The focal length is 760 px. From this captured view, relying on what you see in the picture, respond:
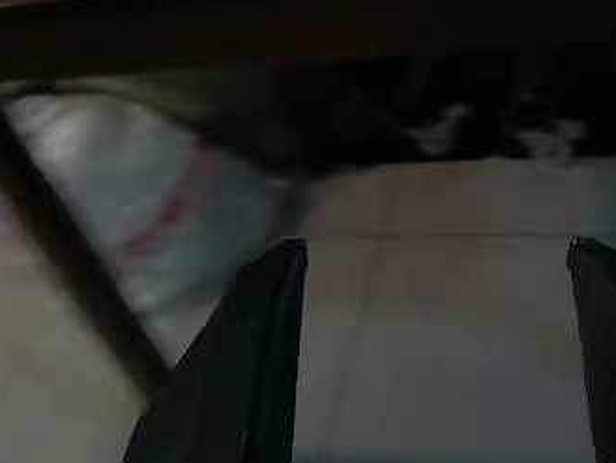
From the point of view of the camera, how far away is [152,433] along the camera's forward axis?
0.259 ft

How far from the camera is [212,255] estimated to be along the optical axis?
49.32 inches

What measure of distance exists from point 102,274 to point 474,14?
509mm

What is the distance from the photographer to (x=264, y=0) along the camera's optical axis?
1.542ft

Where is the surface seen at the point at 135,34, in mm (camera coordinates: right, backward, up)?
(-118, -523, 135)

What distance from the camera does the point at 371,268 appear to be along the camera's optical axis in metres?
1.221

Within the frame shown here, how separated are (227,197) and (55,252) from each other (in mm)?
518

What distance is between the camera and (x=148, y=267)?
1234 mm

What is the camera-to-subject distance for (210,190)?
1243mm

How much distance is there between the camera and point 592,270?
4.21 inches

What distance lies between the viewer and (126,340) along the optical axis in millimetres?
852

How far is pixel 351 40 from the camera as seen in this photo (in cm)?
47.3

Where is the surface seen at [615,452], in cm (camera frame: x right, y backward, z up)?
(3.6, -9.0, -2.6)

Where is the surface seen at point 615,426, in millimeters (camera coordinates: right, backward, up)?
(36, -90, -23)
